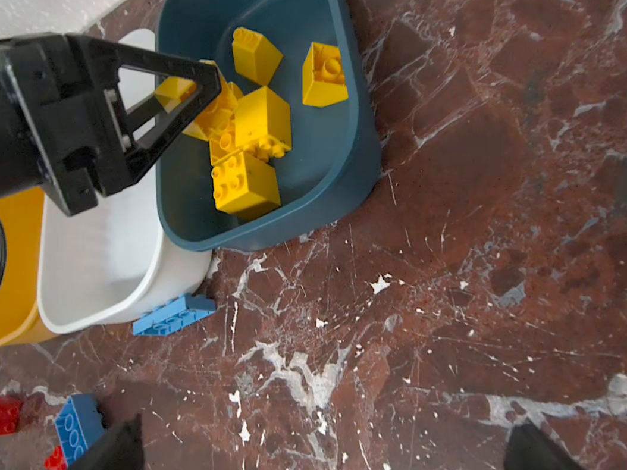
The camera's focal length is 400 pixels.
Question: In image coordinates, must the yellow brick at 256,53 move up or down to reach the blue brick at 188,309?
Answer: Down.

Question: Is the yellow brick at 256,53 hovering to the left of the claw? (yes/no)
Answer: Yes.

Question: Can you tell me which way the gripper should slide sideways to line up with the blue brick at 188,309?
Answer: Left.

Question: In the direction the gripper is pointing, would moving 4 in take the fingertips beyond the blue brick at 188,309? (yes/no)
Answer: No.

